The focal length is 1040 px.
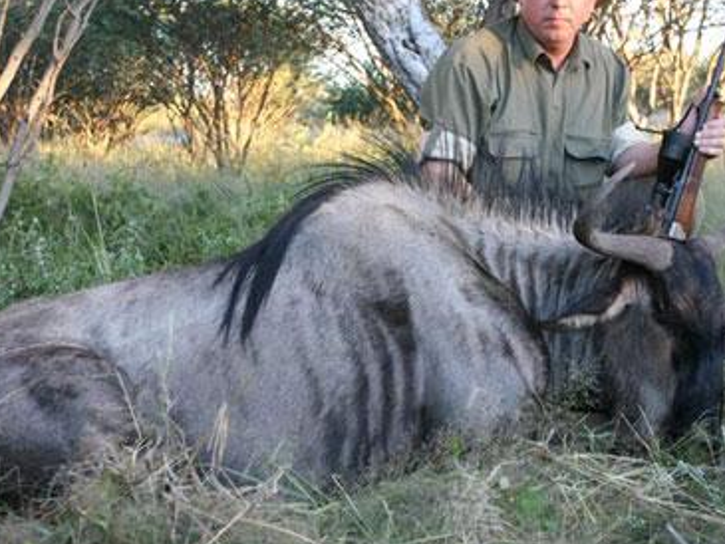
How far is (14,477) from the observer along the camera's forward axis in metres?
2.82

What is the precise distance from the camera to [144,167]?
25.6 feet

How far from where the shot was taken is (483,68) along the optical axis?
4.33 meters

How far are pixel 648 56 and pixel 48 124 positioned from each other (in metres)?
6.09

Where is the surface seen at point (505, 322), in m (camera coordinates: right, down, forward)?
(0.44, 0.16, 3.21)

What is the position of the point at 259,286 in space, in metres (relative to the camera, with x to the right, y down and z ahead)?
(-0.31, 0.04, 3.11)

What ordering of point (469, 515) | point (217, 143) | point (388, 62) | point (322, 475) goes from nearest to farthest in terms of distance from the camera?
point (469, 515), point (322, 475), point (388, 62), point (217, 143)

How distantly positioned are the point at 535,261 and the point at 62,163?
185 inches

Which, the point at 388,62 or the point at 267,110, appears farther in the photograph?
the point at 267,110

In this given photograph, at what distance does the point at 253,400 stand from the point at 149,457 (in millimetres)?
429

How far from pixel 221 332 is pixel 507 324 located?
0.88 metres

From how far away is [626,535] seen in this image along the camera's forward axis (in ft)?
8.25

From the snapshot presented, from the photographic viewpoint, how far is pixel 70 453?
2.82 meters

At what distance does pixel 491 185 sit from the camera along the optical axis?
3.60 metres

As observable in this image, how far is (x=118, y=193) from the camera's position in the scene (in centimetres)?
618

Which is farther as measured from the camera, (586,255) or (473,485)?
(586,255)

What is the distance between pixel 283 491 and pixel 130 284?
3.13 feet

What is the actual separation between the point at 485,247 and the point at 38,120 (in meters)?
3.01

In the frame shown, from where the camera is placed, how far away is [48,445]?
2.83 m

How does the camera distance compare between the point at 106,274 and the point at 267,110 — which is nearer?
the point at 106,274

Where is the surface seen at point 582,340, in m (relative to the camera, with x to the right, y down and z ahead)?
(0.71, 0.22, 3.31)

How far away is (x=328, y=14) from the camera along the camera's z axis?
9.26m

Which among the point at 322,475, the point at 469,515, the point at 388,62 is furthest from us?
the point at 388,62
